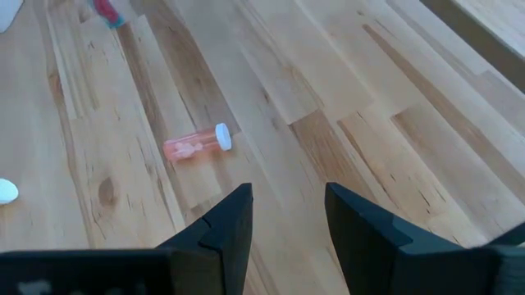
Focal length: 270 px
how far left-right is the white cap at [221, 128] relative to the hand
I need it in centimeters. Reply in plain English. The lateral move that lines the hand up with the white cap at [221, 128] is 5.5 cm left.
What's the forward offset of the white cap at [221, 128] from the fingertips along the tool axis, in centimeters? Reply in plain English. The fingertips would draw even with the white cap at [221, 128] after a forward move of 15.4 cm.
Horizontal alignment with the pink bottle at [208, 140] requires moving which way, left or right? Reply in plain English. Relative to the gripper, the pink bottle at [208, 140] is on the left.
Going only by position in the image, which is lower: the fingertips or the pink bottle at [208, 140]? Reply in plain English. The fingertips are lower in the image.
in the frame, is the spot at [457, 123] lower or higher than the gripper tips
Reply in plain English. In the frame, the spot at [457, 123] appears higher than the gripper tips.
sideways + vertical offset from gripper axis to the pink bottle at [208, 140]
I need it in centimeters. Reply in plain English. The in-plane displacement from the gripper axis to the pink bottle at [208, 140] amounts to 7.3 cm left and 3.5 cm down.
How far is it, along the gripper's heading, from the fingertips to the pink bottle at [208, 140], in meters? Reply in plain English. The pink bottle at [208, 140] lies ahead of the gripper tips, along the gripper axis, by 0.168 m.
